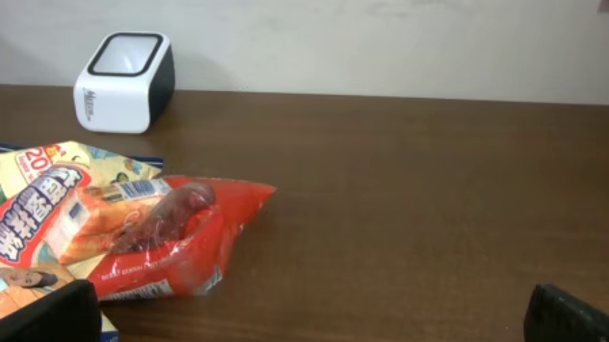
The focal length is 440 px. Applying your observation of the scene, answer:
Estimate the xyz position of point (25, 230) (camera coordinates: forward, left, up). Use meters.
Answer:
(0.285, 0.179, -0.037)

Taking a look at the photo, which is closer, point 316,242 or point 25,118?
point 316,242

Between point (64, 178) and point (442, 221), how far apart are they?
306mm

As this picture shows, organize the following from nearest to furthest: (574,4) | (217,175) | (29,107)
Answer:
(217,175) < (574,4) < (29,107)

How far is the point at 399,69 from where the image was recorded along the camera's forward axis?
1.957 ft

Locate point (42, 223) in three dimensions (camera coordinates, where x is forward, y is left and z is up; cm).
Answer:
(29.4, 17.3, -3.4)

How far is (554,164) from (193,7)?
480 millimetres

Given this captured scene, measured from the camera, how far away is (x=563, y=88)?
1.933 feet

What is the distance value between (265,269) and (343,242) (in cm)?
6.9

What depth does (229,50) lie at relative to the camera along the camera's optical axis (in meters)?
0.604

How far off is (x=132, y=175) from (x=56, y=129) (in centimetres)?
23.7

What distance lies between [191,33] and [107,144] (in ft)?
0.640

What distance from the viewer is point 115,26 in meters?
0.599

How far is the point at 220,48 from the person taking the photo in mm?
603

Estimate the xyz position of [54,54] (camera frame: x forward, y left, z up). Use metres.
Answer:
(0.630, 0.362, 0.169)

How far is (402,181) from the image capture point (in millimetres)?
444

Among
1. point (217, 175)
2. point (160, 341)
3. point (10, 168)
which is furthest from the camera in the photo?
point (217, 175)

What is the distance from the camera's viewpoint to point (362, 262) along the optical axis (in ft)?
1.141

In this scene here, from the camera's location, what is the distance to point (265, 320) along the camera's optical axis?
11.90 inches

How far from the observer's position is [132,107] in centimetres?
50.6

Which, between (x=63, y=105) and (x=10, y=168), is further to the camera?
(x=63, y=105)

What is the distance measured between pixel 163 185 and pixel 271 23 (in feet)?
1.079

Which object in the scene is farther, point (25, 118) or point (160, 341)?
point (25, 118)
